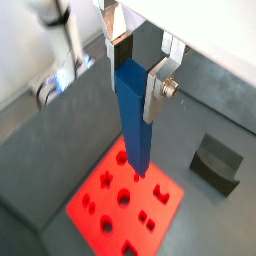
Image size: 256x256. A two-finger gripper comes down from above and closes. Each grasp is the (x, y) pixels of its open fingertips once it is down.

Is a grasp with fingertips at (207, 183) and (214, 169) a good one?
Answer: Yes

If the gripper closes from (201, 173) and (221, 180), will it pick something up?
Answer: No

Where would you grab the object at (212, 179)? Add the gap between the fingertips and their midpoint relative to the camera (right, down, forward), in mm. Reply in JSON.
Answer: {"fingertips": [[205, 183], [217, 170]], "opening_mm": 55, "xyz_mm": [254, 105, 457]}

